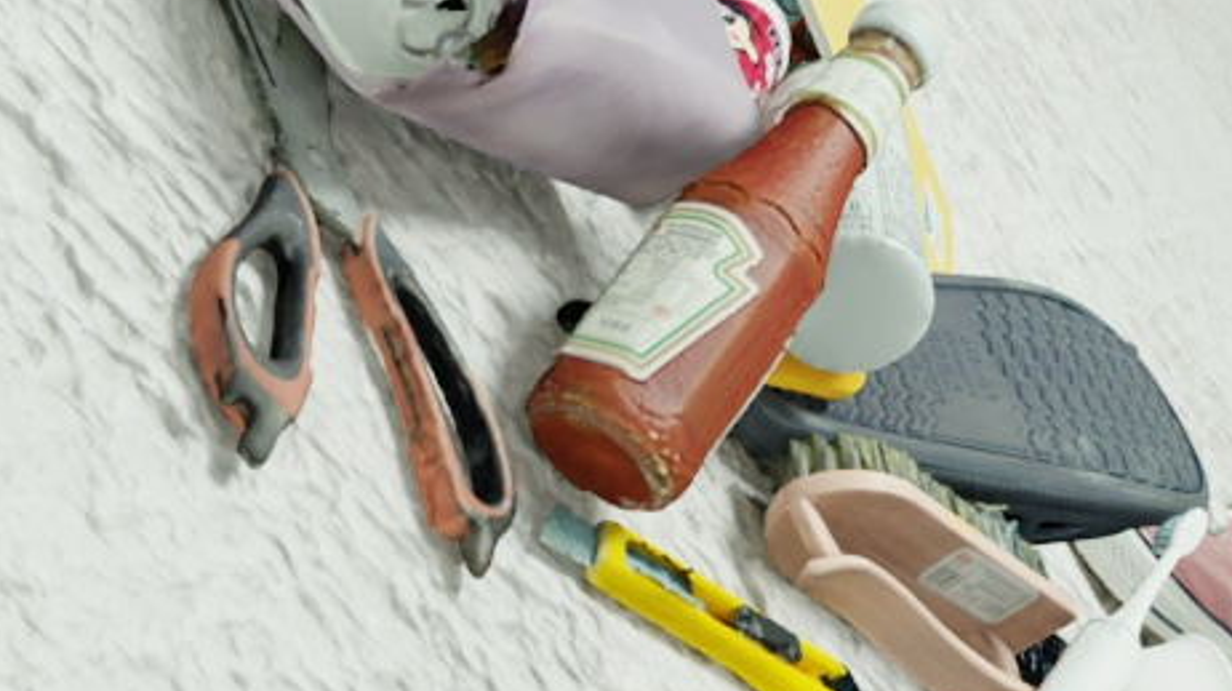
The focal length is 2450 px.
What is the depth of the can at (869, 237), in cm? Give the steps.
Edges: (845, 47), (869, 373)
Physical size across the view ≈ 12.1 cm
Size in the image = √((869 − 845)² + (373 − 47)²) = 327 px
Depth = focal length × physical size / size in the image = 2450 × 12.1 / 327 = 90.7 cm
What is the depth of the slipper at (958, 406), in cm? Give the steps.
Edges: (766, 387), (1182, 512)
Physical size across the view ≈ 17.4 cm
Size in the image = √((1182 − 766)² + (512 − 387)²) = 434 px
Depth = focal length × physical size / size in the image = 2450 × 17.4 / 434 = 98.2 cm
